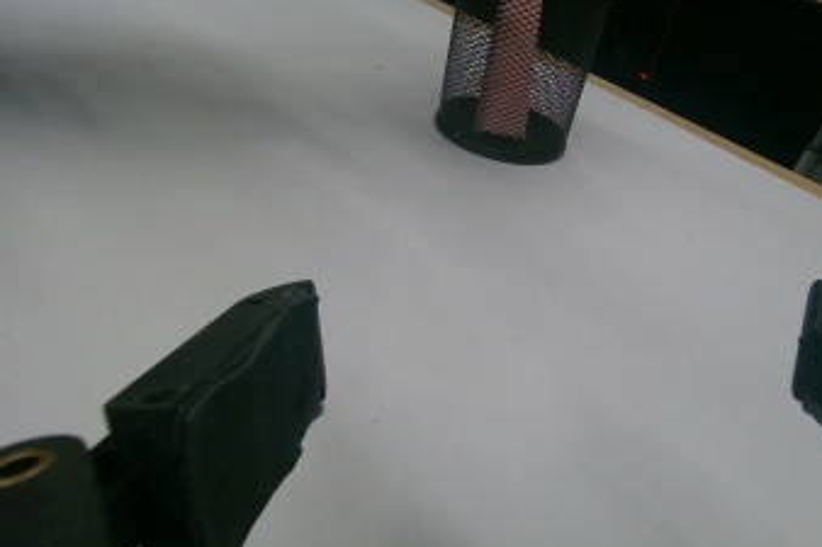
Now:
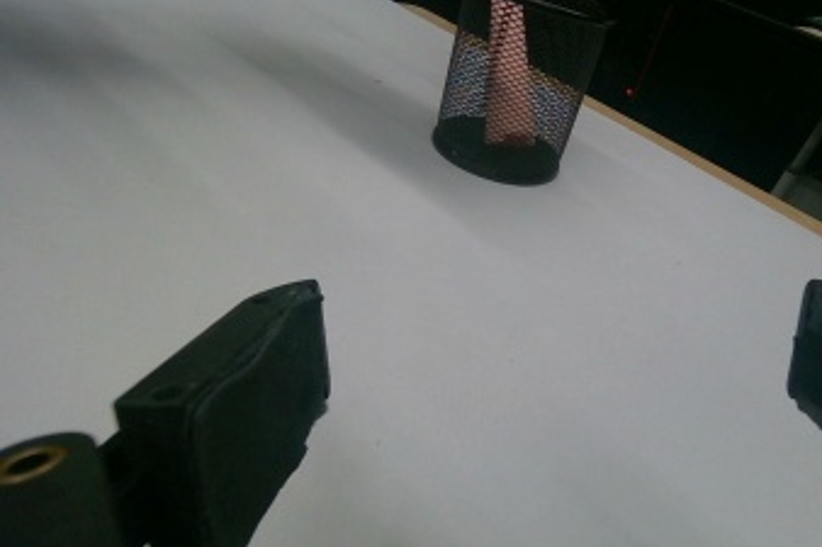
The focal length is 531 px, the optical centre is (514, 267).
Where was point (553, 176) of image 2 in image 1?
[560, 155]
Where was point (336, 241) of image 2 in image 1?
[335, 228]
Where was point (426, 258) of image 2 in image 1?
[428, 243]
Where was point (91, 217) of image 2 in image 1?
[84, 209]
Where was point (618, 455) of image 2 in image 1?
[630, 441]
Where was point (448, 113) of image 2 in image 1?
[450, 93]
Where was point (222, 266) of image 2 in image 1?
[217, 255]
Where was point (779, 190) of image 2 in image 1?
[801, 167]
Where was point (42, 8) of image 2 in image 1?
[41, 5]
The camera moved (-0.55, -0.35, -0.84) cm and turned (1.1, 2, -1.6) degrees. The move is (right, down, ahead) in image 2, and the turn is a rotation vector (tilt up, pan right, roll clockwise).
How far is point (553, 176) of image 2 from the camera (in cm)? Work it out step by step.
Same point in image 1: (560, 155)
Lens distortion: small
Without the rotation = (560, 155) rotated by (-1.1, -2, 1.6) degrees = (544, 167)
Disparity in x = 544 - 553 = -9 px, too small to triangulate
Depth ≈ 33.0 cm
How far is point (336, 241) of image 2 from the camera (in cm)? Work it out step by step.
Same point in image 1: (335, 228)
Lens distortion: small
Without the rotation = (335, 228) rotated by (-1.1, -2, 1.6) degrees = (315, 233)
Disparity in x = 315 - 336 = -21 px
Pixels from centre = 315 - 514 = -199 px
Depth = (focal length · move right - pixels from centre · move ahead) / disparity = (531 · (-0.55) - (-199) · (-0.84)) / (-21) = (-292.05 - 167.16) / (-21) = -459.21 / (-21) = 21.9 cm
